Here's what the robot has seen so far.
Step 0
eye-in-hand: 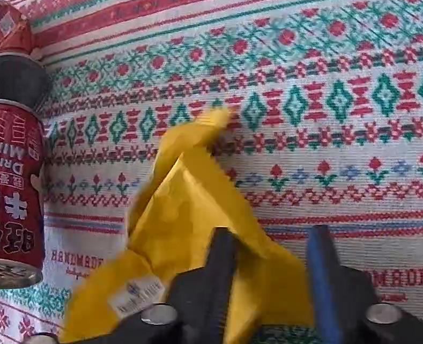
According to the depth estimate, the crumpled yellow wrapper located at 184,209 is 11.6 cm from the camera.
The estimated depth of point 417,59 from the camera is 13.2 cm.
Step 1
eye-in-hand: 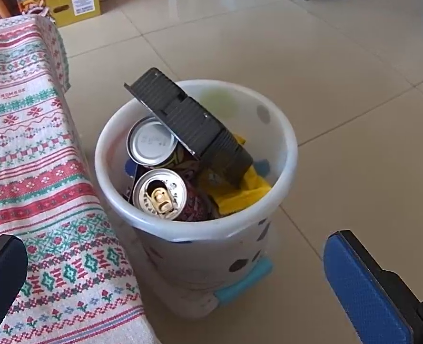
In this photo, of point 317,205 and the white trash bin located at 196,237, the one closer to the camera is the white trash bin located at 196,237.
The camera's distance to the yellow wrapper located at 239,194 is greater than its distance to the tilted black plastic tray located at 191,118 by 6.9 cm.
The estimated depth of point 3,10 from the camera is 101.6 cm.
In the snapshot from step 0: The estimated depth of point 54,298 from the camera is 19.5 cm.
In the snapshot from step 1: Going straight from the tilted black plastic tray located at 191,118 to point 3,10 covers 114.5 cm.
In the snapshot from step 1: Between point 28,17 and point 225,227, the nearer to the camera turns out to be point 225,227.
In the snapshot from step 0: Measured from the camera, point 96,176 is 19.4 cm away.
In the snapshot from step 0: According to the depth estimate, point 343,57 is 14.6 cm from the camera.
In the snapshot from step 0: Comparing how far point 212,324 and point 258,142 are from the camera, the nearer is point 212,324.
